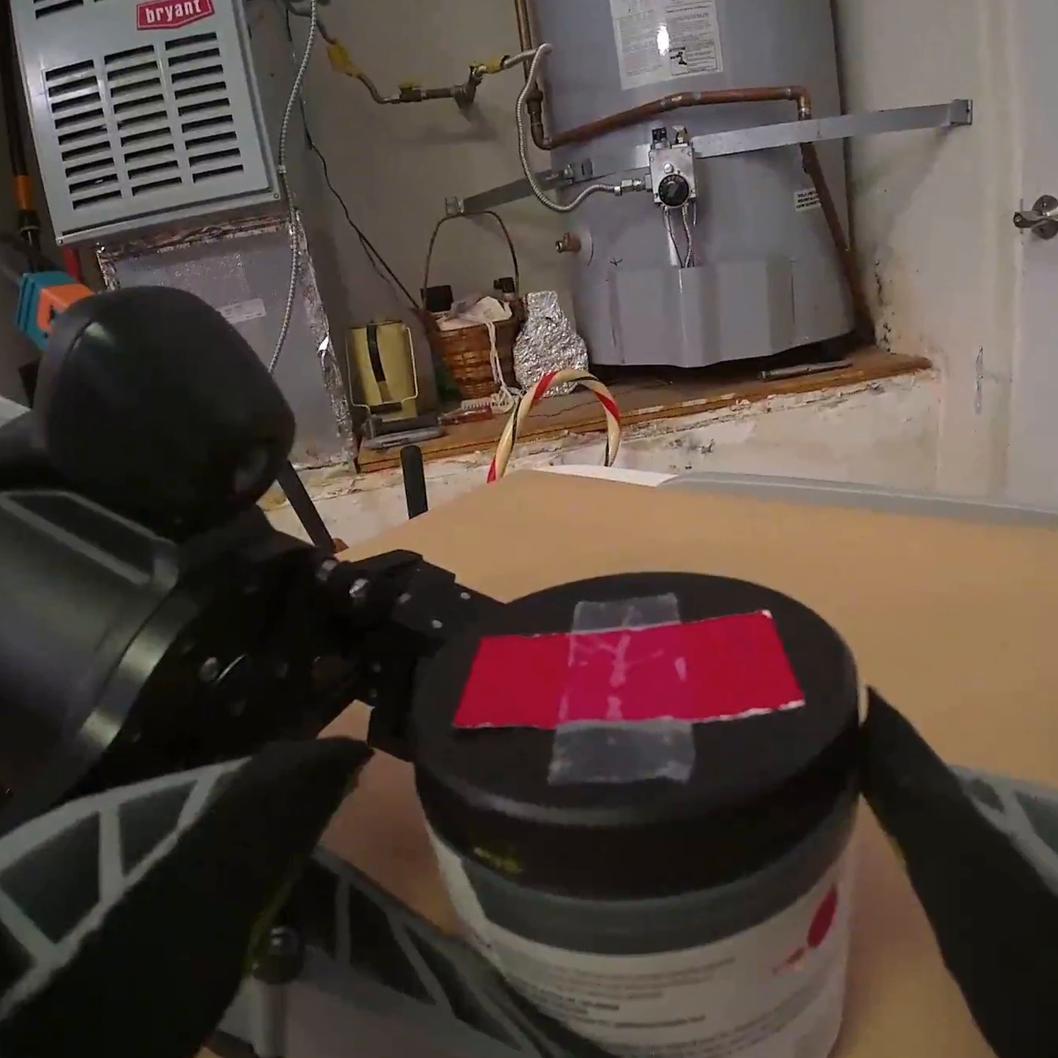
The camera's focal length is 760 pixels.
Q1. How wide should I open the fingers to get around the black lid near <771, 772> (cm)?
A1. 6.6 cm

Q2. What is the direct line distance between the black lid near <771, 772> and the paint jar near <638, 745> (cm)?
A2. 1.9 cm

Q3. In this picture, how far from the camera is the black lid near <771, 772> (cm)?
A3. 10.1 cm

